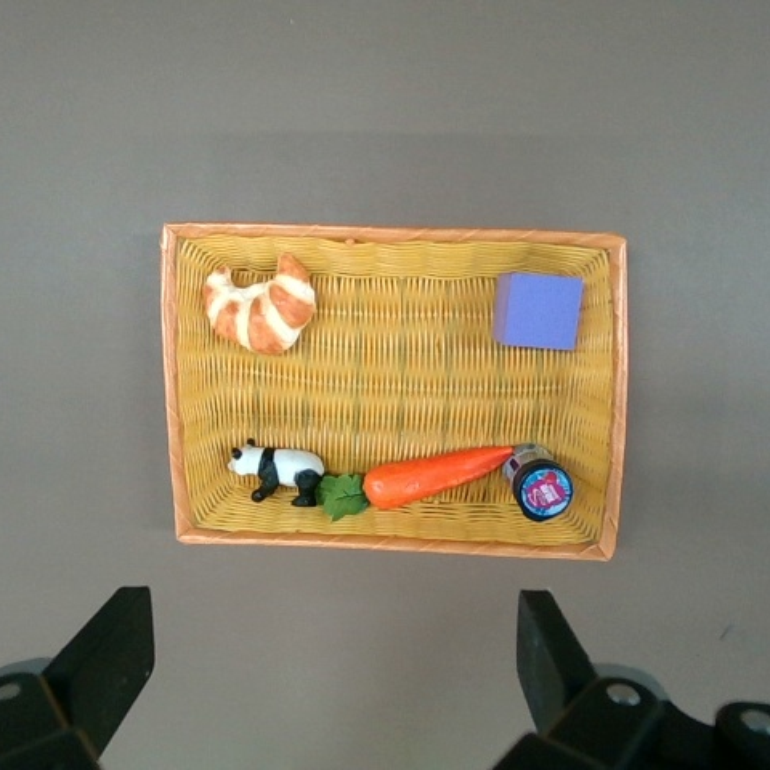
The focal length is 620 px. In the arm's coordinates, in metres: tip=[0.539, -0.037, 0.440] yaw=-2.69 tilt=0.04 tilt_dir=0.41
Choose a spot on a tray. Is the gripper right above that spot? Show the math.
Tray: pixel (392, 235)
Going straight down, the gripper lands at: (382, 417)
Offset right in the picture ≈ 0.014 m
Offset up in the picture ≈ 0.161 m
Picture right, in the arm's axes = (cos(yaw), sin(yaw)) = (cos(-2.69), sin(-2.69)) = (-0.900, -0.436)
Picture up, in the arm's axes = (-sin(yaw), cos(yaw)) = (0.436, -0.900)
Move = offset right × picture right + offset up × picture up = 0.014 × (-0.900, -0.436) + 0.161 × (0.436, -0.900) = (0.058, -0.151) m
Target = tip + move = (0.539, -0.037) + (0.058, -0.151) = (0.597, -0.188) m
Distance to move = √(0.058² + (-0.151)²) = 0.162 m
Lined up (within 0.02 m)? 0.162 ≥ 0.02, so no
